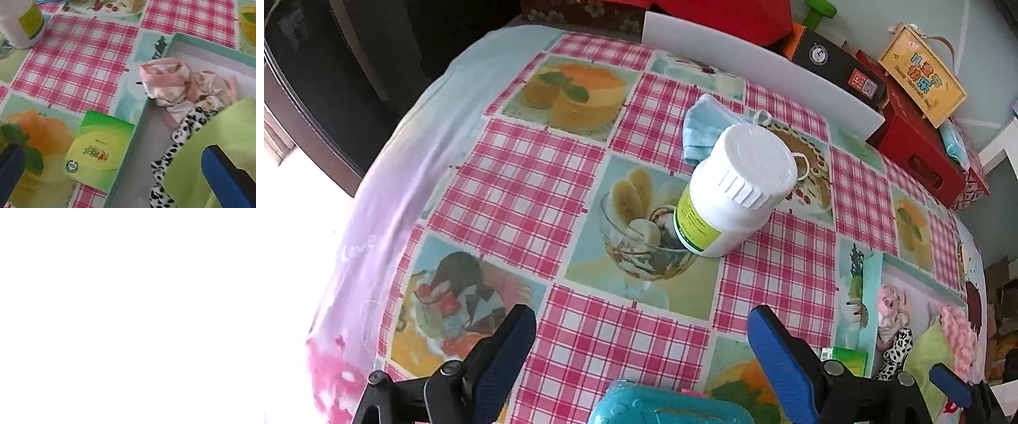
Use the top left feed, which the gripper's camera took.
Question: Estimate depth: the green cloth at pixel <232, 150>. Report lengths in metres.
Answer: 0.137 metres

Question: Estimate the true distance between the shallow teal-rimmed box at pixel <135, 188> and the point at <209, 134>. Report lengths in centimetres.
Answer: 8.1 centimetres

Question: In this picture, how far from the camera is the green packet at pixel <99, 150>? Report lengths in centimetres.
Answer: 17.2 centimetres

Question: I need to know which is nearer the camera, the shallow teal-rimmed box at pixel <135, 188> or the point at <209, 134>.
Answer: The point at <209, 134>

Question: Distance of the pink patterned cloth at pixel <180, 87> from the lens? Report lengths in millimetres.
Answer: 179 millimetres

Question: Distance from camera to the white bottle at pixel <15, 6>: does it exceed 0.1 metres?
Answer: Yep

